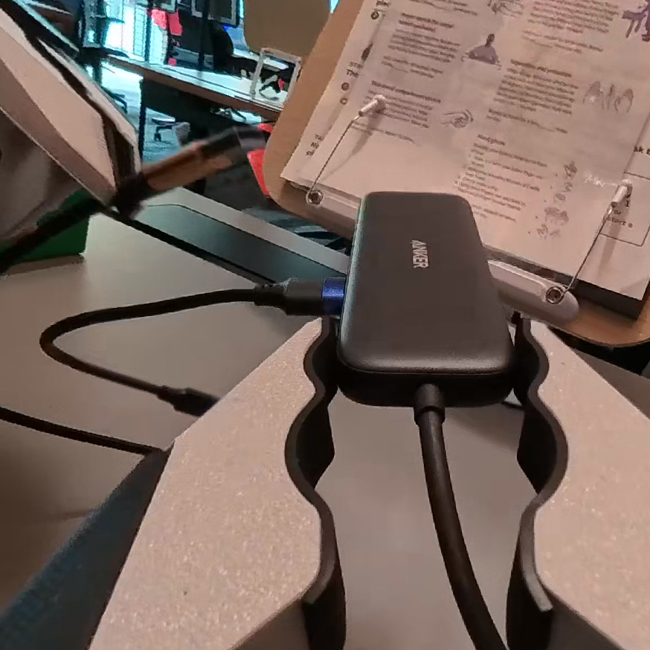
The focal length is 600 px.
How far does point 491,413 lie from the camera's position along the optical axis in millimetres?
424

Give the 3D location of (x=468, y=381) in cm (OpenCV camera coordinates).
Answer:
(3.2, 1.2, 12.2)

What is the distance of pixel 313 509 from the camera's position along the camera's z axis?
0.08m

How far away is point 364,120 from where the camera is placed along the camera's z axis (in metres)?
0.47

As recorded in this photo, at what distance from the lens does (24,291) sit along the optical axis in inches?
18.33

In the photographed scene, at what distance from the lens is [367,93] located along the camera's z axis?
1.568 ft

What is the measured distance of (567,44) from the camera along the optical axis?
41.9 centimetres

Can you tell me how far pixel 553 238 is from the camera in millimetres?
385

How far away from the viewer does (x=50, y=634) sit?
70 millimetres

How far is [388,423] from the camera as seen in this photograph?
38.6 cm
